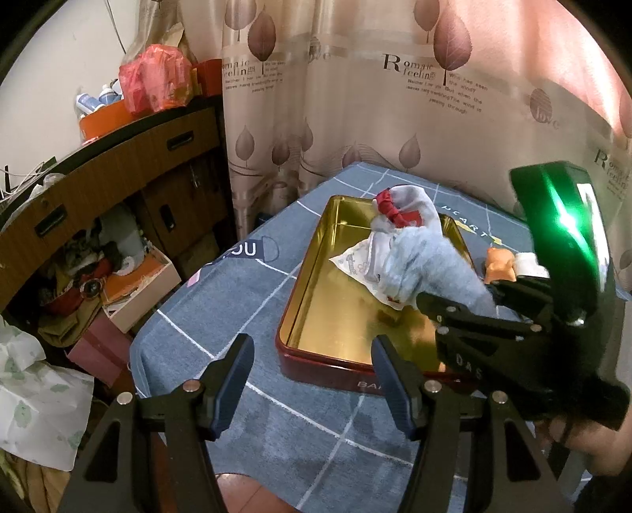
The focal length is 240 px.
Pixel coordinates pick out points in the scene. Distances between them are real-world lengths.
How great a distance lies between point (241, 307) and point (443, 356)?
189mm

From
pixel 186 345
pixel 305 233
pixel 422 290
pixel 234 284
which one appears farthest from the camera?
pixel 305 233

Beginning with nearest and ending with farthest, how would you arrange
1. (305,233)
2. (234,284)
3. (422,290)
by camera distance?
(422,290) → (234,284) → (305,233)

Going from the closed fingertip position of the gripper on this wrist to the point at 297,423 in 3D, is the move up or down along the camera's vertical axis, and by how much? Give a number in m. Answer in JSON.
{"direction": "down", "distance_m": 0.078}

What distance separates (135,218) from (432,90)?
0.955 metres

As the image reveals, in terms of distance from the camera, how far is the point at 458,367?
0.099 meters

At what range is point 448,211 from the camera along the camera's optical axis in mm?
395

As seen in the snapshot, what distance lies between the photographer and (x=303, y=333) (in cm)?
21.3

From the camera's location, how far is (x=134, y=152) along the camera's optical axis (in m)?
0.428

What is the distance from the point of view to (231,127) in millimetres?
485

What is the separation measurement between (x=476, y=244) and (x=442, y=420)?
1.201 feet

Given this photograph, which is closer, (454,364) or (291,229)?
(454,364)

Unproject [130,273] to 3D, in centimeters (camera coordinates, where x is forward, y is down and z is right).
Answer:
(65.3, 0.5, -61.1)

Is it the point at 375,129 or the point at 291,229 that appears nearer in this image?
the point at 291,229

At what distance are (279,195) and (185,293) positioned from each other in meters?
0.559

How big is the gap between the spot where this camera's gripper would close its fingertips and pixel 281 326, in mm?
40

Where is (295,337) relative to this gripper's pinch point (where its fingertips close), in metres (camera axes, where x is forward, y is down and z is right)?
(0.076, 0.022, -0.014)

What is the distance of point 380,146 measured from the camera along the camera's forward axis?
1.648ft

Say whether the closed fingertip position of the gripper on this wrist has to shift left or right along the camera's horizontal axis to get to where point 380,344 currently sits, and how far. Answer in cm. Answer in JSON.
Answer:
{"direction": "right", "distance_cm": 3.1}

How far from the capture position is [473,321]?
114 millimetres

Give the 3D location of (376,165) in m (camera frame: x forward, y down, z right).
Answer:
(0.540, -0.263, 0.158)

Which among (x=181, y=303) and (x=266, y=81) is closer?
(x=181, y=303)

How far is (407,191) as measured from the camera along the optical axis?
224mm

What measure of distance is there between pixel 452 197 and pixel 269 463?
1.764 feet

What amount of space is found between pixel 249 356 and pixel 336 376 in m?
0.081

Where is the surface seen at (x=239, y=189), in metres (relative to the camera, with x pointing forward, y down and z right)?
(0.619, -0.228, -0.200)

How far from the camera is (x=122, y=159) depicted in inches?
15.93
